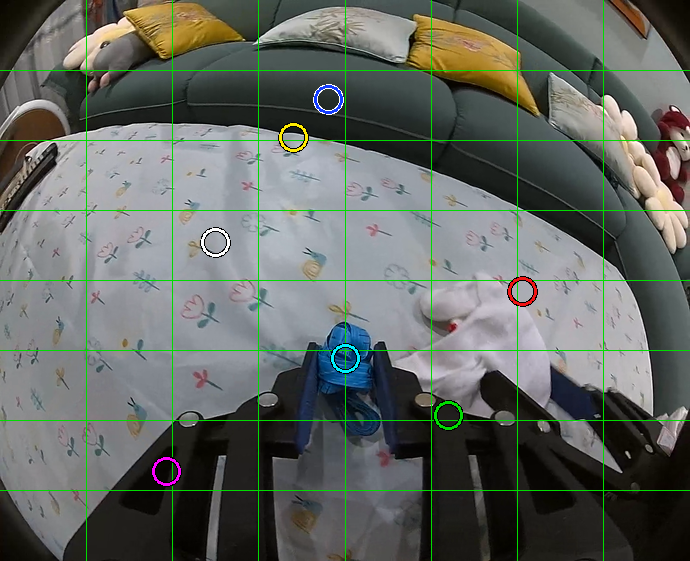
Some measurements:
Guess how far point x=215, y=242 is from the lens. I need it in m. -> 0.149m.
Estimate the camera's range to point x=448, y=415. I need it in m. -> 0.068m.
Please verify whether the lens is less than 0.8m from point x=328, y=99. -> Yes.
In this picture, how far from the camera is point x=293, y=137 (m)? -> 0.215m.
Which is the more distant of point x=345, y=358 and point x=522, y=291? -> Point x=522, y=291.
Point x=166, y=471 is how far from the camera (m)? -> 0.047m.
